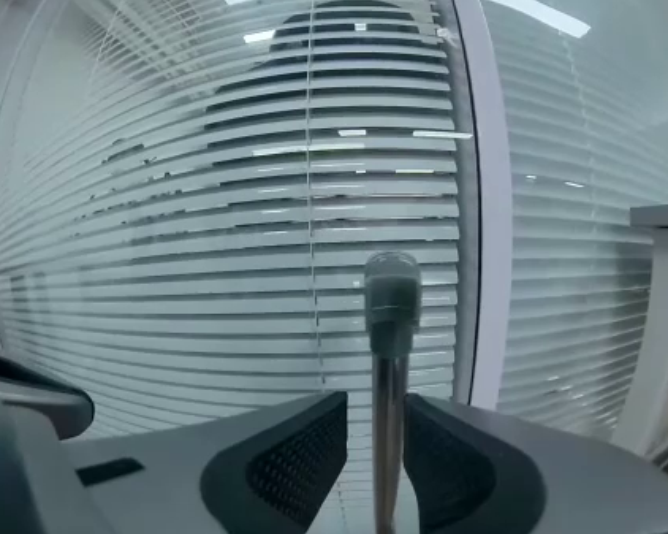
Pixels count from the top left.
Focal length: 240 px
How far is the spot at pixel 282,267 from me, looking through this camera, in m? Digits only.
0.232
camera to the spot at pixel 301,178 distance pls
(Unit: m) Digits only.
0.225
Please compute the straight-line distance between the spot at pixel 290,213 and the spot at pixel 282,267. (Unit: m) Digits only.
0.052
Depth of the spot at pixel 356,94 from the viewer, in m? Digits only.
0.211
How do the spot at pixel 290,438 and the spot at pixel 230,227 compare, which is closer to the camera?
spot at pixel 290,438
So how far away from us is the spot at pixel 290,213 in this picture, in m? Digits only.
0.229
